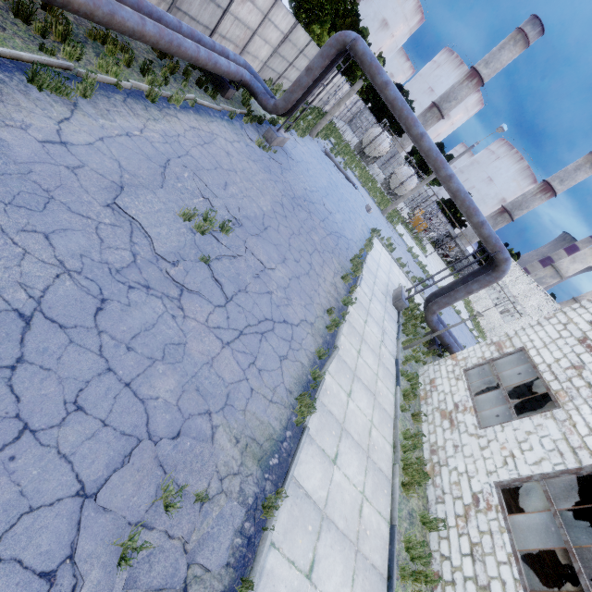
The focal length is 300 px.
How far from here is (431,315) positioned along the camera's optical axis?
14.9 m

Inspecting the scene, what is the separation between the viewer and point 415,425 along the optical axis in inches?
395

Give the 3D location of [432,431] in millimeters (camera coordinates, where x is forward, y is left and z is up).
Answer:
(9859, -4545, -4514)

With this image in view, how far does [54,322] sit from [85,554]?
8.61 feet

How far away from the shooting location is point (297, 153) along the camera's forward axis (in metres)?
16.9

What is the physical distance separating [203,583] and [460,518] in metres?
6.60

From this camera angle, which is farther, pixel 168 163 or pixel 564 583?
pixel 564 583

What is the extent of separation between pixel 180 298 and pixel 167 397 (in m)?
1.86

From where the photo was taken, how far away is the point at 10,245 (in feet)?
12.9

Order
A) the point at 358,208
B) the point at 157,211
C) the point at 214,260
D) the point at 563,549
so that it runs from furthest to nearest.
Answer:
the point at 358,208 → the point at 563,549 → the point at 214,260 → the point at 157,211

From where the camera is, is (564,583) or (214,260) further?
(564,583)

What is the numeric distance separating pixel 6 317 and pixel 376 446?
7.87 metres

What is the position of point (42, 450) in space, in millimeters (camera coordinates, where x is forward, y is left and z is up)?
(3156, 2707, -1642)

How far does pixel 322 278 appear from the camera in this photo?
34.7 feet

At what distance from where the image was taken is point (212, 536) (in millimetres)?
3887

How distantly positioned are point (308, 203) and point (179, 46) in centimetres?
710

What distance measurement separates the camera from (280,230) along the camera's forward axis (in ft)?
33.2

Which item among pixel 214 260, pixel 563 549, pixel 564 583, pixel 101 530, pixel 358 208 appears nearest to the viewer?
pixel 101 530

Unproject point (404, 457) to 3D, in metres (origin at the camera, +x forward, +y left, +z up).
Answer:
(8.26, -3.03, -4.50)

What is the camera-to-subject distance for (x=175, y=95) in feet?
30.1

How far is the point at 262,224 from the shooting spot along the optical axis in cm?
939

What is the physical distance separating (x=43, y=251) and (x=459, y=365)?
41.9ft

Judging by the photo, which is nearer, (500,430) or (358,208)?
(500,430)
